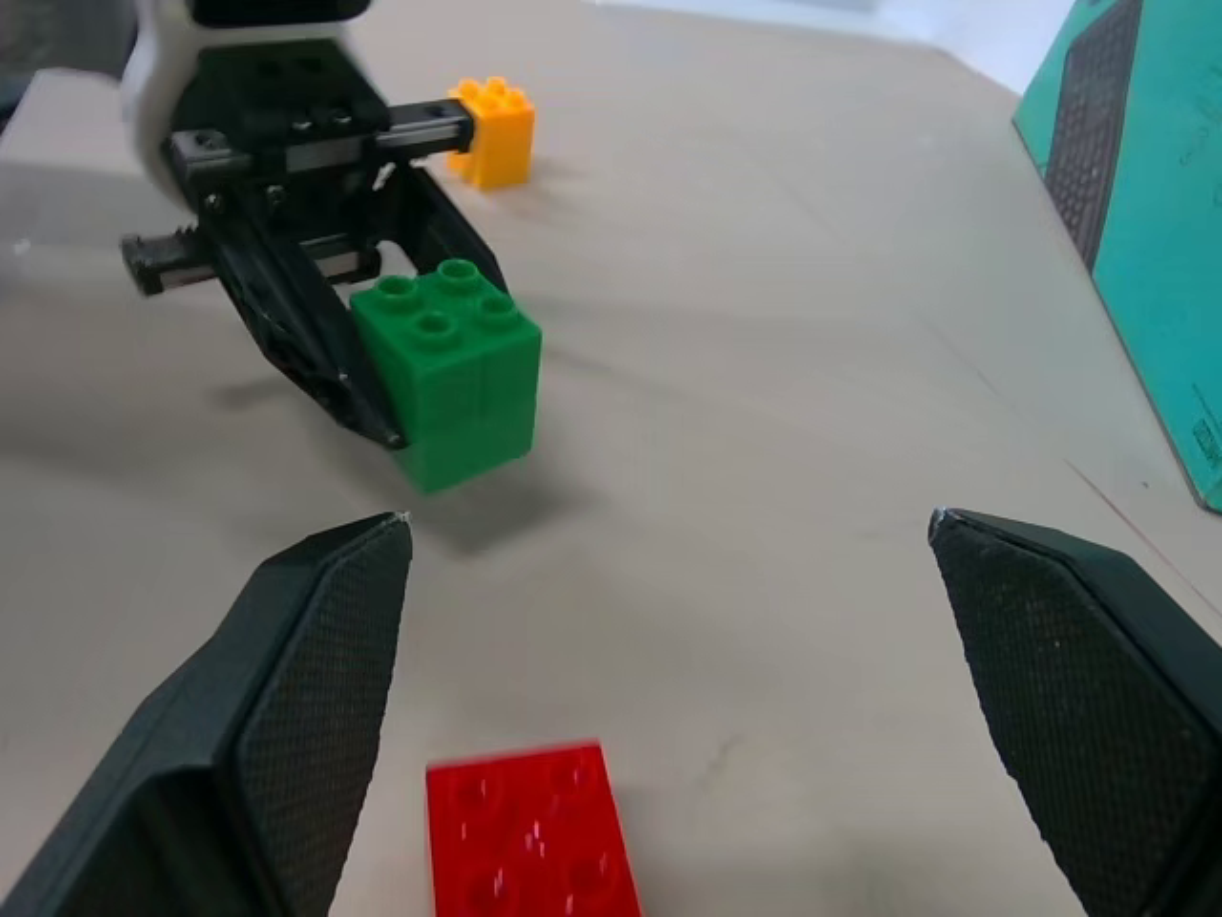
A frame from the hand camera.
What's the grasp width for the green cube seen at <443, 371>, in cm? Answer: Around 3.6 centimeters.
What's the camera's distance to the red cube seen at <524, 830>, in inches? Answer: Around 4.8 inches.
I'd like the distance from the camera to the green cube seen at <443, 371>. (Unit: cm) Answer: Around 15.9 centimeters.
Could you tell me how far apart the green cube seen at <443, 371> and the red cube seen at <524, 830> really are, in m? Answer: Around 0.090 meters.
